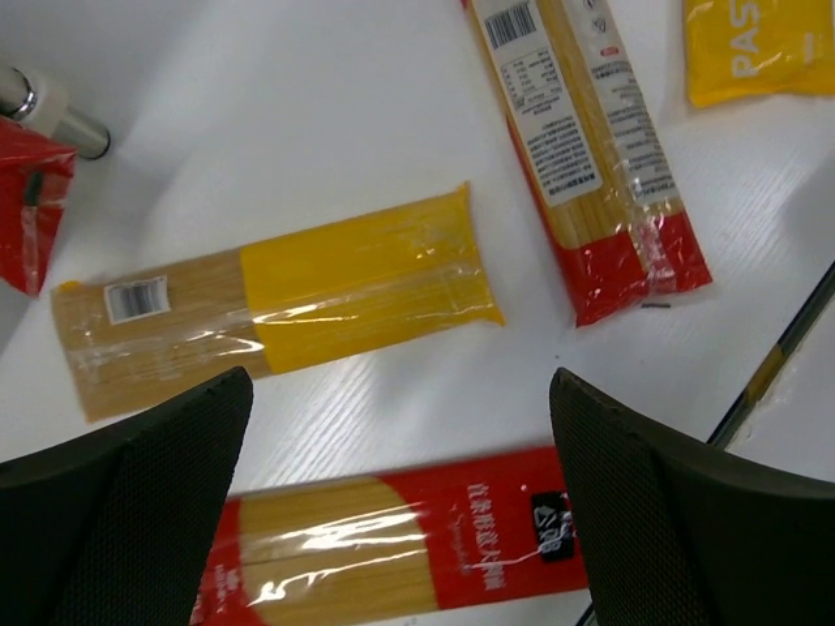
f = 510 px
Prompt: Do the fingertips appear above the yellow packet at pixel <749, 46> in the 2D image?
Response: No.

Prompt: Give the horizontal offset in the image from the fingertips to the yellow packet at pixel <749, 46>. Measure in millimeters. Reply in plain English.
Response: The side-to-side move that centers the gripper on the yellow packet at pixel <749, 46> is 205 mm to the right.

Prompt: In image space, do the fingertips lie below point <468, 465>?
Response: No.

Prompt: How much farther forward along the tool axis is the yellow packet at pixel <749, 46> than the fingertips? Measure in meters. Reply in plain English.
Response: Along the tool axis, the yellow packet at pixel <749, 46> sits beyond the tool tip by 0.242 m.

